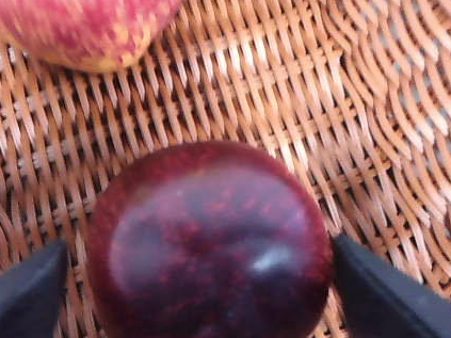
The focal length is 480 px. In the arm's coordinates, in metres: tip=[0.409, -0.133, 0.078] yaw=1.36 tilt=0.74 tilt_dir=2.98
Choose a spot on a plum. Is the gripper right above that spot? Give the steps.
Plum: at (209, 247)
Going straight down, the gripper lands at: (205, 250)
Offset right in the picture ≈ 0.002 m
Offset up in the picture ≈ -0.003 m
Picture right, in the arm's axes = (cos(yaw), sin(yaw)) = (cos(1.36), sin(1.36)) = (0.209, 0.978)
Picture up, in the arm's axes = (-sin(yaw), cos(yaw)) = (-0.978, 0.209)
Move = offset right × picture right + offset up × picture up = 0.002 × (0.209, 0.978) + (-0.003) × (-0.978, 0.209) = (0.003, 0.001) m
New position = tip + move = (0.409, -0.133) + (0.003, 0.001) = (0.412, -0.132) m
Distance to move = √(0.003² + 0.001²) = 0.003 m
Lined up (within 0.02 m)? 0.003 < 0.02, so yes
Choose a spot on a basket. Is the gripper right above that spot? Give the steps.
Basket: at (375, 64)
Going straight down, the gripper lands at: (205, 250)
Offset right in the picture ≈ 0.059 m
Offset up in the picture ≈ 0.066 m
Picture right, in the arm's axes = (cos(yaw), sin(yaw)) = (cos(1.36), sin(1.36)) = (0.209, 0.978)
Picture up, in the arm's axes = (-sin(yaw), cos(yaw)) = (-0.978, 0.209)
Move = offset right × picture right + offset up × picture up = 0.059 × (0.209, 0.978) + 0.066 × (-0.978, 0.209) = (-0.052, 0.071) m
New position = tip + move = (0.409, -0.133) + (-0.052, 0.071) = (0.357, -0.062) m
Distance to move = √((-0.052)² + 0.071²) = 0.088 m
Lined up (within 0.02 m)? 0.088 ≥ 0.02, so no
